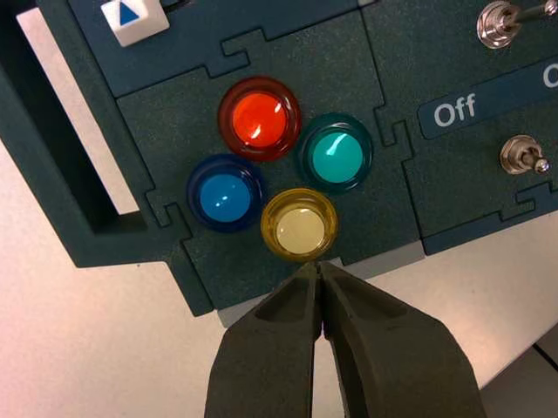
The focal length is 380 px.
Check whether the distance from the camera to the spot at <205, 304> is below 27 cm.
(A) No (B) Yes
B
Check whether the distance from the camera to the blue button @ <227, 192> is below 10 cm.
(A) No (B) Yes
A
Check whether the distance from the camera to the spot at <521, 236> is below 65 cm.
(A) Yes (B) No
A
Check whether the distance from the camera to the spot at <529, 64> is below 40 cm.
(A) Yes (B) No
A
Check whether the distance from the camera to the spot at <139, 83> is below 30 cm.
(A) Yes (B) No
A
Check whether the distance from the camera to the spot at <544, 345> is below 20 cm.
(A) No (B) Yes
A
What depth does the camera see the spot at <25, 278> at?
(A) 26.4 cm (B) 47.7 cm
A
